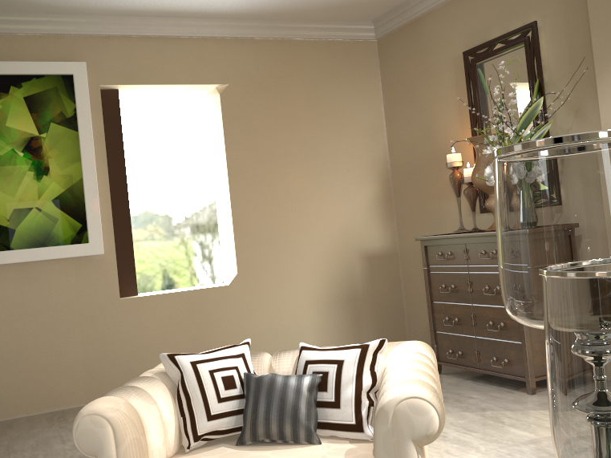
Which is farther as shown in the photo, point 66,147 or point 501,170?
point 66,147

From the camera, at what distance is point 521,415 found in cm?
321

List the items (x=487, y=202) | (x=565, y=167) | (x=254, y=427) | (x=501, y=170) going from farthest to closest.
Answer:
(x=487, y=202)
(x=254, y=427)
(x=501, y=170)
(x=565, y=167)

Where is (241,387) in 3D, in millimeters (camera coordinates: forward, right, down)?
(1930, -174, 431)

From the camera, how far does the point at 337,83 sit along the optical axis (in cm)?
510

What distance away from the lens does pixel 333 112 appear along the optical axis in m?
5.07

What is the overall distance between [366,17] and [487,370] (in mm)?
2648

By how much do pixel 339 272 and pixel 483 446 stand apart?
2318mm

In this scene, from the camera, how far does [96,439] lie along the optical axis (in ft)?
5.23

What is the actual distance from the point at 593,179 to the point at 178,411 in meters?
1.27

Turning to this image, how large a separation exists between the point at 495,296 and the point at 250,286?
1.68 m

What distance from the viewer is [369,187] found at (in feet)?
17.0

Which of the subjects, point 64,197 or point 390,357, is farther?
point 64,197

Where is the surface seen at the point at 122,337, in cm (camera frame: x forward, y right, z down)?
(433, -113, 67)

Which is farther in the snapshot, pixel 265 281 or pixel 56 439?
pixel 265 281

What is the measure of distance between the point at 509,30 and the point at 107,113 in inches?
97.4

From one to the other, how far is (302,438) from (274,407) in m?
0.10

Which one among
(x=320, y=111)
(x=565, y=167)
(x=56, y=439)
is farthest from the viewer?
(x=320, y=111)

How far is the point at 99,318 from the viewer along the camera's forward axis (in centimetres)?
427

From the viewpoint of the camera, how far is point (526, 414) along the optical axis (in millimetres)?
3218

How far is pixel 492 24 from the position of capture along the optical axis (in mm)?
4180

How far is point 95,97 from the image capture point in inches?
170

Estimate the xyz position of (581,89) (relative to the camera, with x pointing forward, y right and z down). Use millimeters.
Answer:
(3663, 1393, -706)
